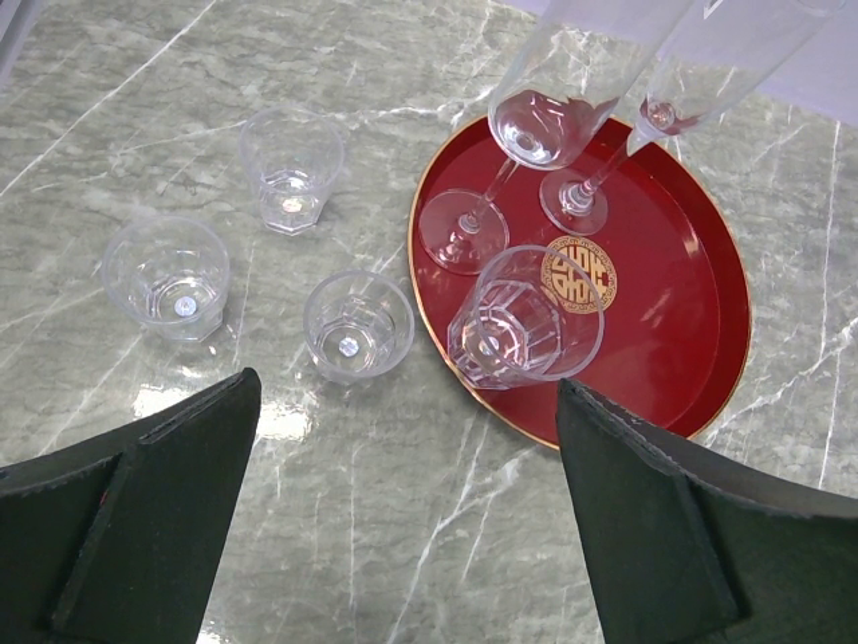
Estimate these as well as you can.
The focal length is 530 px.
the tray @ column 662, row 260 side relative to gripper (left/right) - right
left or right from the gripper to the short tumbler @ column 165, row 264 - left
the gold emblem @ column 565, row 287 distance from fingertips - 0.223 m
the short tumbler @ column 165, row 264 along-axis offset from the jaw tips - 0.170 m
